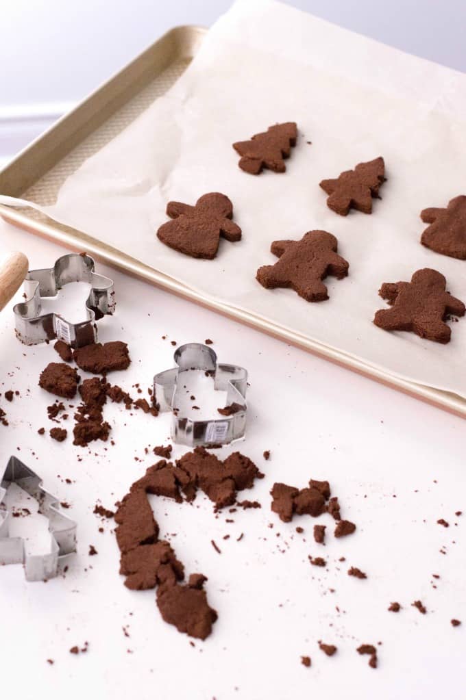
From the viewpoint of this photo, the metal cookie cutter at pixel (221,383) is 922 mm away.
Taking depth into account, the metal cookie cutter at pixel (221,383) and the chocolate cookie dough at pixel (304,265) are 134 mm apart.
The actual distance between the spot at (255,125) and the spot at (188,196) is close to 125 mm.
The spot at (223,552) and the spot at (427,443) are 174 mm apart.
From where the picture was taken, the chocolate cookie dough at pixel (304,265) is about 997 mm away.
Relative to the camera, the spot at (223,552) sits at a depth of 832 mm.
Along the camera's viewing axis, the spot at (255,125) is 1151 mm out.
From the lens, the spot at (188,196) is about 1068 mm away.
